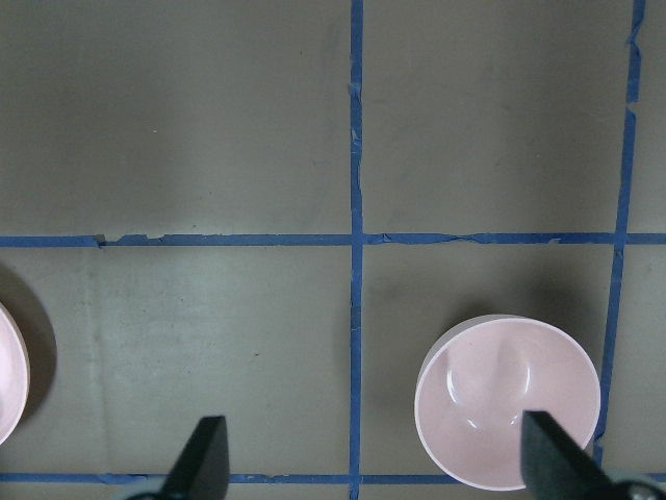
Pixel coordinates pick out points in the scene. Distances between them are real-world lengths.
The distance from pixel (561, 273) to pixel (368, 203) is one hundred eighty-six millimetres.
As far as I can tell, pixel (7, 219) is four hundred thirty-two millimetres from the camera.
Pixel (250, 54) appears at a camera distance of four hundred six millimetres.
